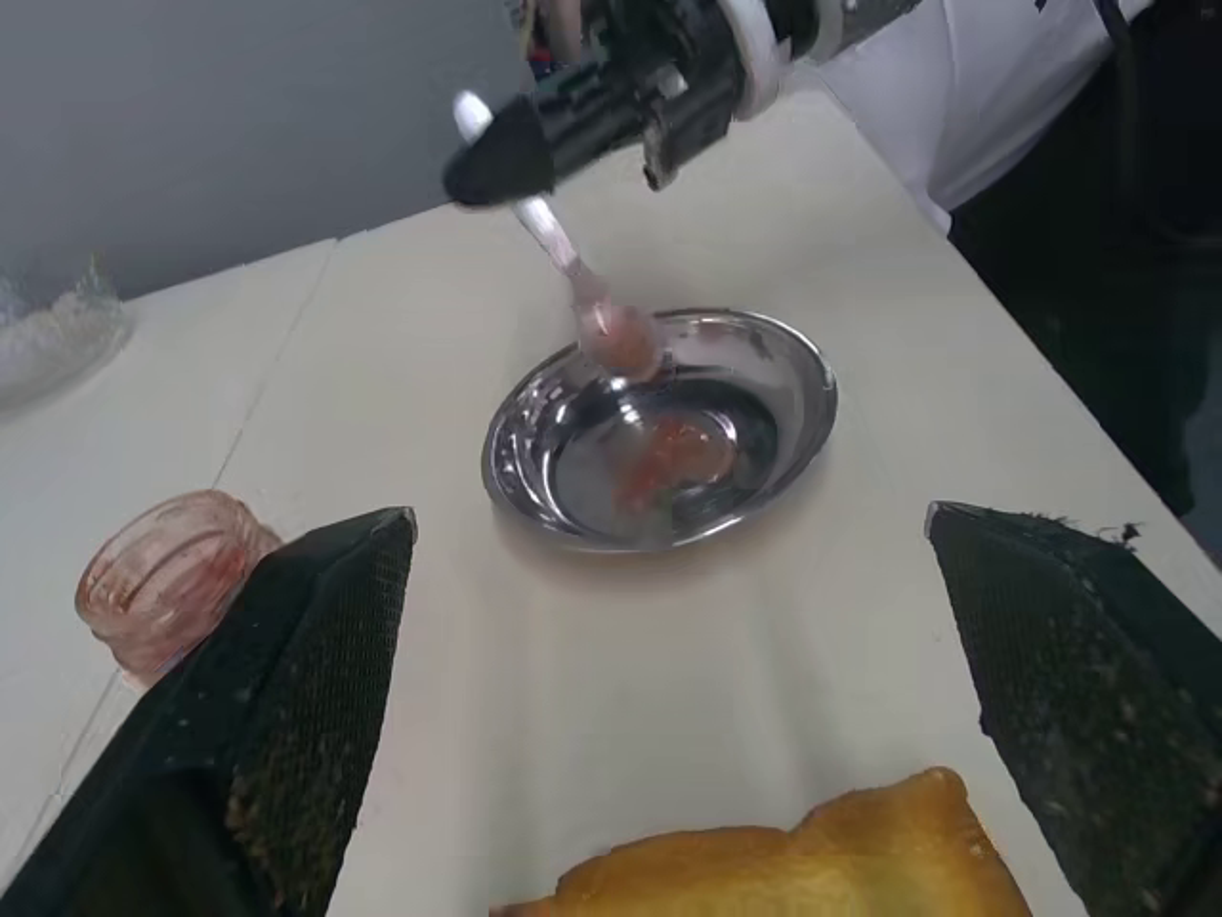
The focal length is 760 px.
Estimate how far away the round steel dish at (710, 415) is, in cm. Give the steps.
True size ≈ 13.6 cm
Edges: (491, 495), (832, 371)
Size in the image = √((832 − 491)² + (495 − 371)²) = 363 px
Distance from the camera = focal length × true size ÷ size in the image = 760 × 13.6 ÷ 363 = 28.5 cm
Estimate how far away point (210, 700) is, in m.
0.060
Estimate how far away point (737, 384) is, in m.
0.314
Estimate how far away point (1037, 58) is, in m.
0.527
